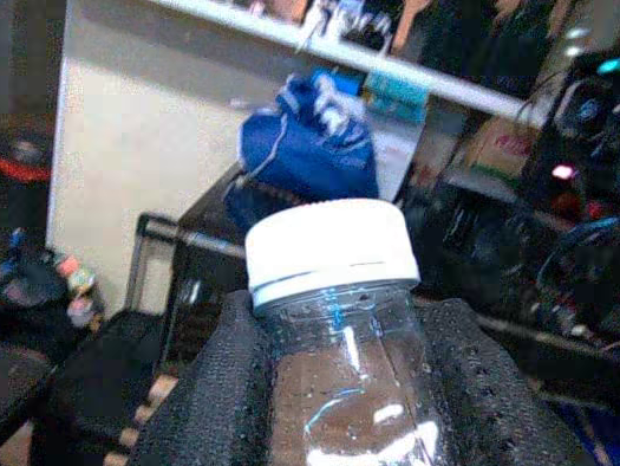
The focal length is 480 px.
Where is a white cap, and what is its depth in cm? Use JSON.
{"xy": [346, 241], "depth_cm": 7.9}
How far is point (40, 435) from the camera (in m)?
0.882
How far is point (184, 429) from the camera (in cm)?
6.2
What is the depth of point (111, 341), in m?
1.100
